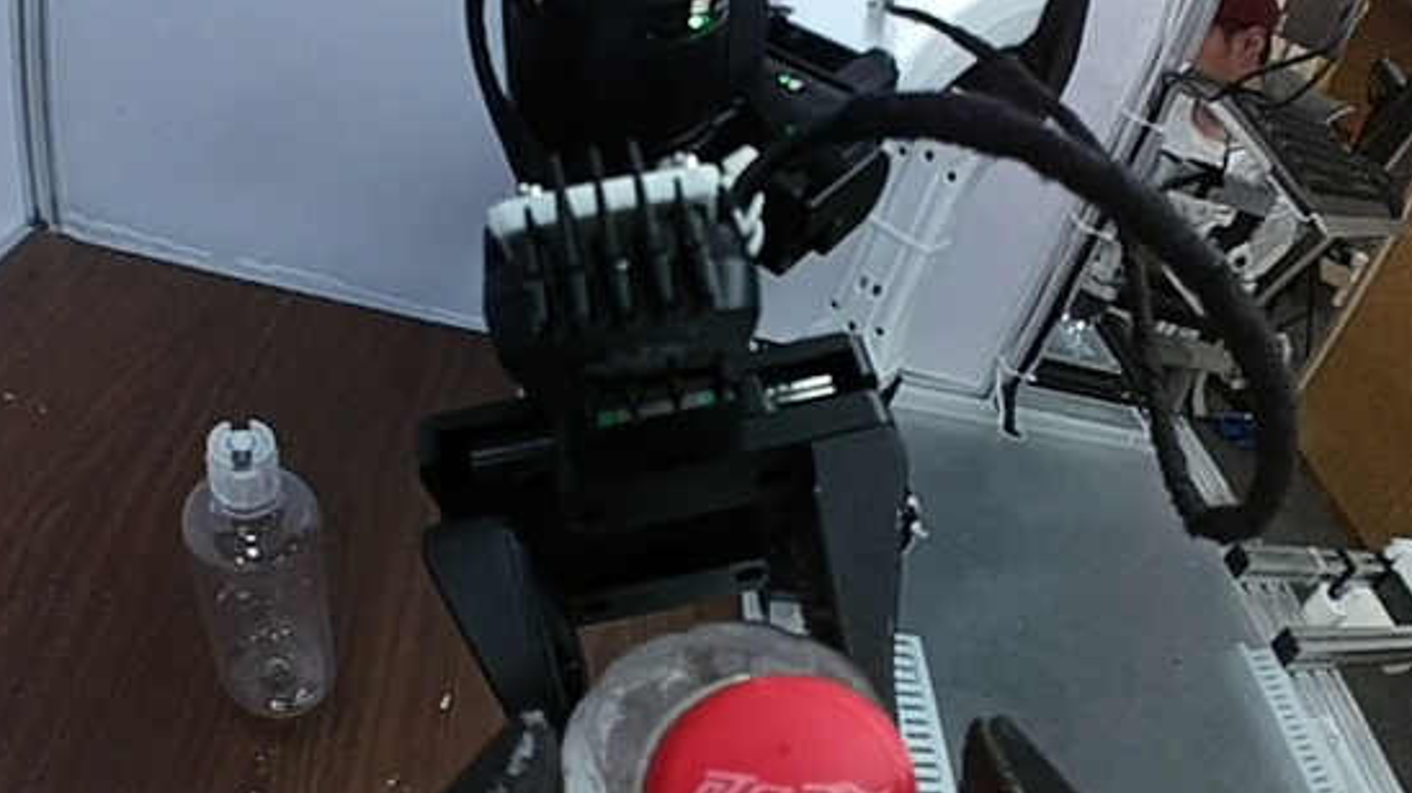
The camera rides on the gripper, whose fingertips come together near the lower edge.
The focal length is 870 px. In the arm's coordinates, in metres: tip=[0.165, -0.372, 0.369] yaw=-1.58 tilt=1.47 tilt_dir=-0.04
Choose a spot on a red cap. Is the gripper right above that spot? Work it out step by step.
Red cap: pixel (776, 786)
Going straight down, the gripper lands at: (762, 760)
Offset right in the picture ≈ -0.002 m
Offset up in the picture ≈ -0.010 m
Picture right, in the arm's axes = (cos(yaw), sin(yaw)) = (cos(-1.58), sin(-1.58)) = (-0.009, -1.000)
Picture up, in the arm's axes = (-sin(yaw), cos(yaw)) = (1.000, -0.009)
Move = offset right × picture right + offset up × picture up = -0.002 × (-0.009, -1.000) + (-0.010) × (1.000, -0.009) = (-0.010, 0.002) m
New position = tip + move = (0.165, -0.372) + (-0.010, 0.002) = (0.155, -0.370) m
Length of the move = √((-0.010)² + 0.002²) = 0.010 m
Lined up (within 0.02 m)? 0.010 < 0.02, so yes
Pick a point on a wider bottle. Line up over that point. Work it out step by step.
Wider bottle: pixel (251, 516)
Going straight down, the gripper lands at: (762, 760)
Offset right in the picture ≈ -0.175 m
Offset up in the picture ≈ 0.181 m
Picture right, in the arm's axes = (cos(yaw), sin(yaw)) = (cos(-1.58), sin(-1.58)) = (-0.009, -1.000)
Picture up, in the arm's axes = (-sin(yaw), cos(yaw)) = (1.000, -0.009)
Move = offset right × picture right + offset up × picture up = -0.175 × (-0.009, -1.000) + 0.181 × (1.000, -0.009) = (0.183, 0.173) m
New position = tip + move = (0.165, -0.372) + (0.183, 0.173) = (0.348, -0.199) m
Length of the move = √(0.183² + 0.173²) = 0.252 m
Lined up to begin with (within 0.02 m)? 0.252 ≥ 0.02, so no
